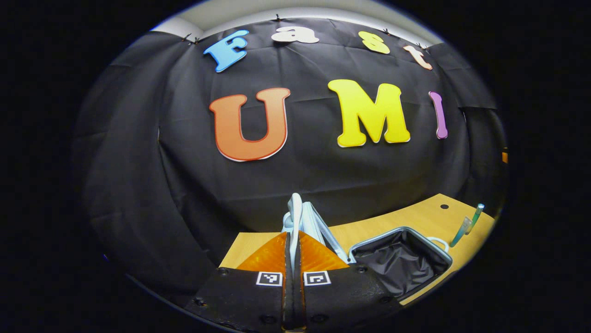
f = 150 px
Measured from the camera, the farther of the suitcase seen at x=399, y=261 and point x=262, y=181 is point x=262, y=181.
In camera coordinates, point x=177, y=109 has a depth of 44 cm.
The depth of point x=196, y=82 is 44 cm.
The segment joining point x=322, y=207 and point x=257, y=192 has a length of 24 cm.
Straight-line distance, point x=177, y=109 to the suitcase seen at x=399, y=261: 101 cm.
